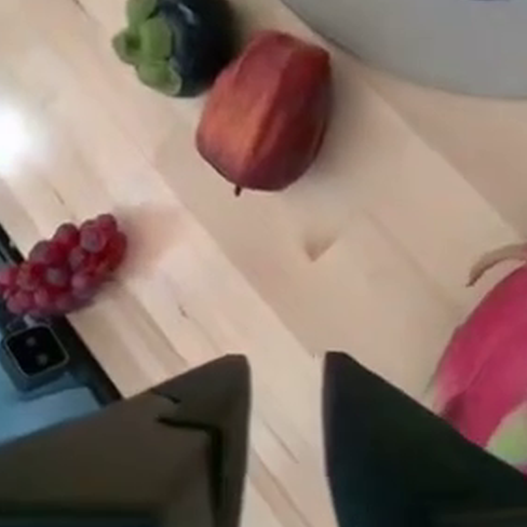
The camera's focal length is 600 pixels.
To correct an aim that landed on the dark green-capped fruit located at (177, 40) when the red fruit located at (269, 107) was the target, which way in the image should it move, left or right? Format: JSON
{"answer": "right"}
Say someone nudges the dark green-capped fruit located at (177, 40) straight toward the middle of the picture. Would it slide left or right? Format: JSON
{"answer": "right"}
